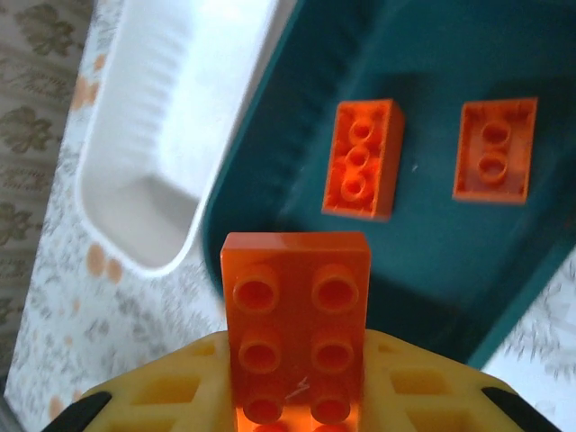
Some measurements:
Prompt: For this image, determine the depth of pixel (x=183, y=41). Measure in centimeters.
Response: 32 centimeters

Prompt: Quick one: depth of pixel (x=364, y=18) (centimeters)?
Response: 22 centimeters

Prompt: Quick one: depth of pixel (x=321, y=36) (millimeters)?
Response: 204 millimeters

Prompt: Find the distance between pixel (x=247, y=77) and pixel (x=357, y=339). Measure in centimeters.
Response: 17 centimeters

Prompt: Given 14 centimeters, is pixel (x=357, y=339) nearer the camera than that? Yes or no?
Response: yes

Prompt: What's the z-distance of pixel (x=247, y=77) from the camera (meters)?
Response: 0.21 meters

